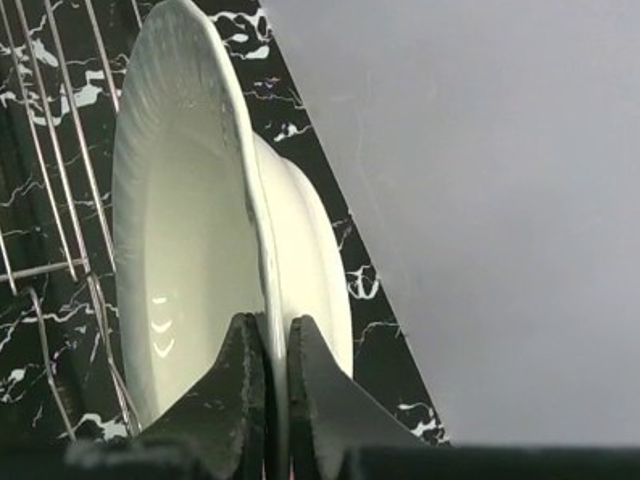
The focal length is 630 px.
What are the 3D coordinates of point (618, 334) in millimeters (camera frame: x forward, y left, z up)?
(410, -190, -60)

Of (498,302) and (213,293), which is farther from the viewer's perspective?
(498,302)

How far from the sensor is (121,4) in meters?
0.409

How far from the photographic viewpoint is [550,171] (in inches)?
15.72

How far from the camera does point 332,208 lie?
50.3 centimetres

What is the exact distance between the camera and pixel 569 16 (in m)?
0.360

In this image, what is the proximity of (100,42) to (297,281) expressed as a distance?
0.313m

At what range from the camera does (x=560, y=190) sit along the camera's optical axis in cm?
40.0

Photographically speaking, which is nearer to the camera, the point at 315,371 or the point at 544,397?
the point at 315,371

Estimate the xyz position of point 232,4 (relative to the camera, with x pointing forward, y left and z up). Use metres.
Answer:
(0.477, 0.066, 0.179)

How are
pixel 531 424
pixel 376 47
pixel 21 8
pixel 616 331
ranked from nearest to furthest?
pixel 21 8
pixel 616 331
pixel 376 47
pixel 531 424

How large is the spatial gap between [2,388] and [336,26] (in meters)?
0.325

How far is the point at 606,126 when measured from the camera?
36.9cm

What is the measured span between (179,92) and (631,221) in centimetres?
29.6

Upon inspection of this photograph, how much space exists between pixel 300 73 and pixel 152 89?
0.309 metres

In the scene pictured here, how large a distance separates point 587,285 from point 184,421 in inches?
14.86

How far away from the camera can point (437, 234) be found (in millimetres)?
471

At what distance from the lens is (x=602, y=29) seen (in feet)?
1.154

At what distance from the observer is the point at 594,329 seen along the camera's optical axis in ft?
1.376

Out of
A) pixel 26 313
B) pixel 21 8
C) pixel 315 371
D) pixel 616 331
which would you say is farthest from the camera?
pixel 616 331

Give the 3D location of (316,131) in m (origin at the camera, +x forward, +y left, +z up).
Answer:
(0.507, 0.003, 0.087)

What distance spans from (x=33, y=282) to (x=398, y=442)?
1.005ft

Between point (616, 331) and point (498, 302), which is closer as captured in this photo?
point (616, 331)
